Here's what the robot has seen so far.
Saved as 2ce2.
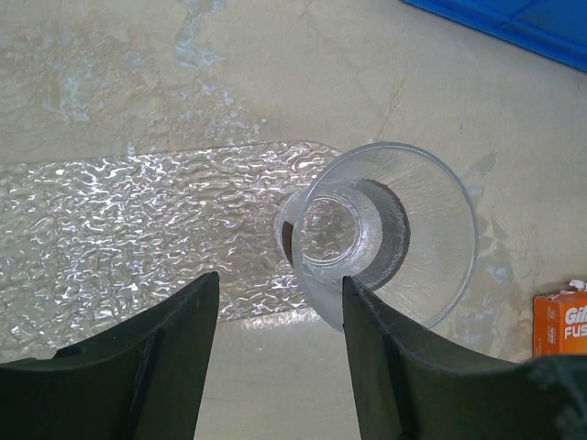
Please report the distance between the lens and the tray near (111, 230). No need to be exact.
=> 23 centimeters
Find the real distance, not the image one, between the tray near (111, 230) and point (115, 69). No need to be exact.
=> 10 centimeters
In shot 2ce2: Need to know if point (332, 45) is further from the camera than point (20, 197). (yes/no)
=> yes
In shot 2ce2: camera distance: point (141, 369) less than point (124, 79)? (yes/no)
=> yes
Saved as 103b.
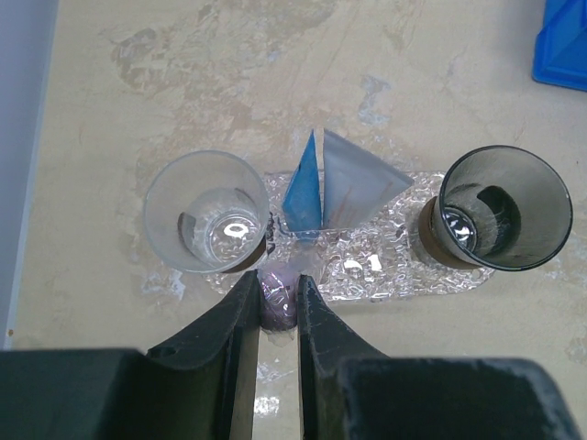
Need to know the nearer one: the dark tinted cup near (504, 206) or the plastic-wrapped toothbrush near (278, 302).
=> the plastic-wrapped toothbrush
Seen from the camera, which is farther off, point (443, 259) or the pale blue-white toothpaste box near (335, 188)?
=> point (443, 259)
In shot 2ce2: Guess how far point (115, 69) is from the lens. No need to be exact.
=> 23 centimeters
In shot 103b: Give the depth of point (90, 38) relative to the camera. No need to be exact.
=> 39 centimeters
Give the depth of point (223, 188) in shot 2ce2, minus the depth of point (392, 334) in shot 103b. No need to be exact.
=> -8 centimeters
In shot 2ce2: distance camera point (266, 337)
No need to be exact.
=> 25 centimeters
